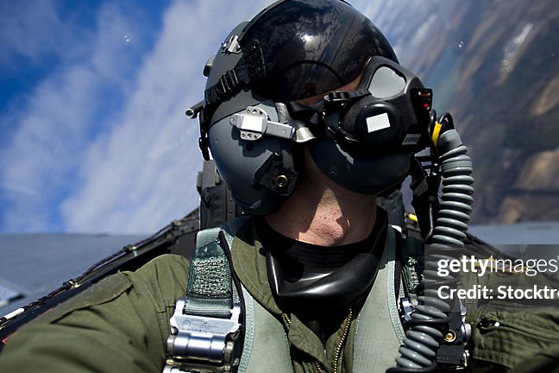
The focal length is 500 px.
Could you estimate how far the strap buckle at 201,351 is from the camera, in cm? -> 49.3
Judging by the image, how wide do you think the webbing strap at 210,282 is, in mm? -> 48
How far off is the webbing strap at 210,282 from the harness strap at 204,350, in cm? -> 8.3
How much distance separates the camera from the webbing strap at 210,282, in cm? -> 55.5
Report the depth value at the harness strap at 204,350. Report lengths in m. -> 0.493
